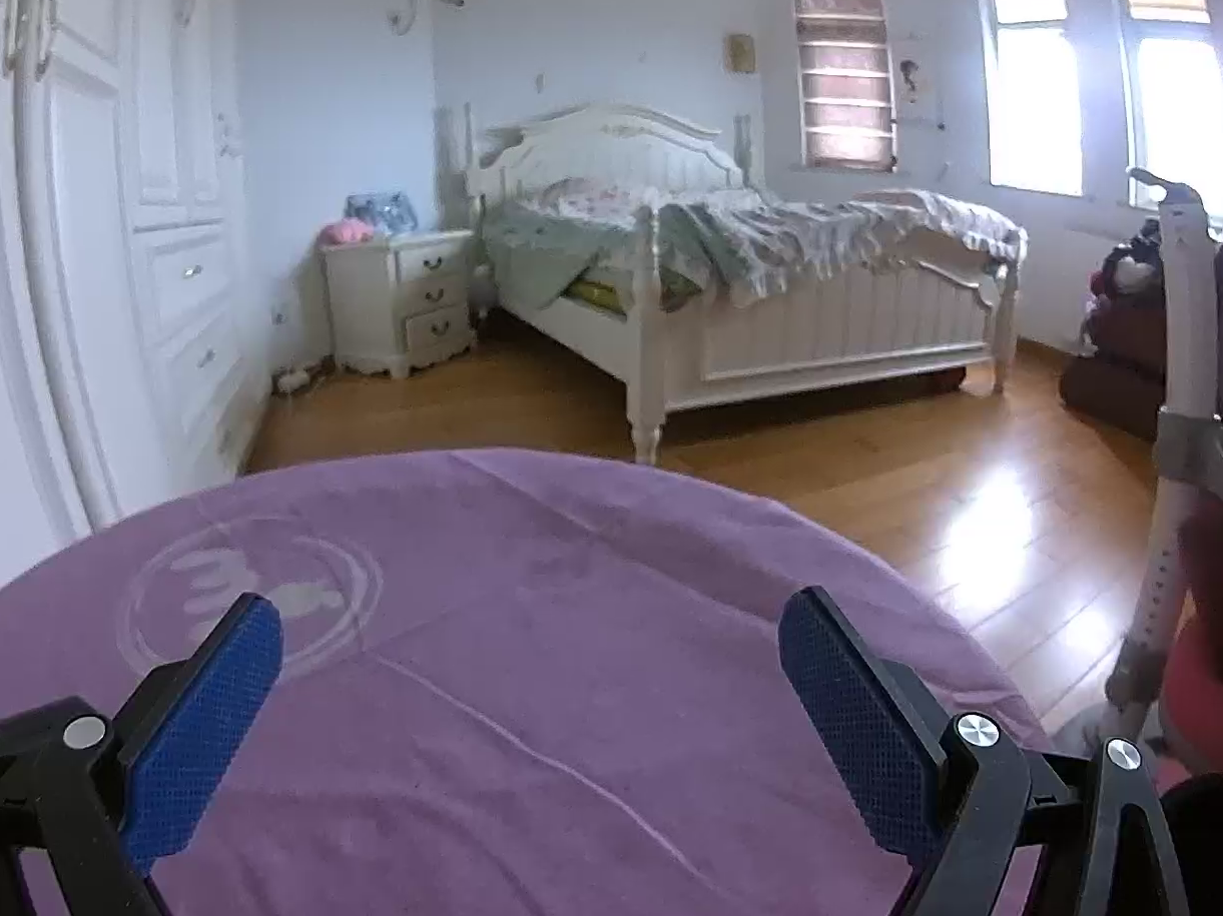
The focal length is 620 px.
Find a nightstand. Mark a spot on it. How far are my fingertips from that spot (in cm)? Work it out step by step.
Where the fingertips would meet: at (529, 603), depth ≈ 12.9 cm
Nightstand: at (411, 306), depth ≈ 261.4 cm
Forward = object depth - fingertip depth = 261.4 - 12.9 = 248.5 cm
Right of the fingertips ≈ -48.7 cm
Down from the fingertips ≈ -57.7 cm
Total distance = √(forward² + right² + down²) = √(248.5² + (-48.7)² + (-57.7)²) = 259.7 cm
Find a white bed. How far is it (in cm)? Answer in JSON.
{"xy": [771, 286], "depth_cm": 157.1}
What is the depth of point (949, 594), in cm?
104.8
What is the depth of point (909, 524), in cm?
131.6
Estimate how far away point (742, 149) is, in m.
3.657
